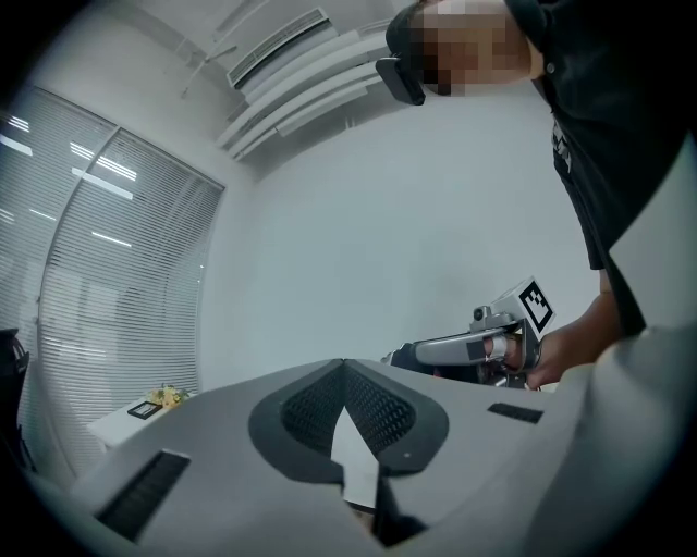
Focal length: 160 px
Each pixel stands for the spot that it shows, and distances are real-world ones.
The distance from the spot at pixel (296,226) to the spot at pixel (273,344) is 77 cm.
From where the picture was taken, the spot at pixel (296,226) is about 103 cm away.
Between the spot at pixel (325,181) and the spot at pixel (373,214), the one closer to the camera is the spot at pixel (373,214).
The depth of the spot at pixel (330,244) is 88 cm.
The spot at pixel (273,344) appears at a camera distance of 93 cm.
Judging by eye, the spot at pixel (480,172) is 60 cm from the camera.
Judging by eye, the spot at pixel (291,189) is 115 cm from the camera.
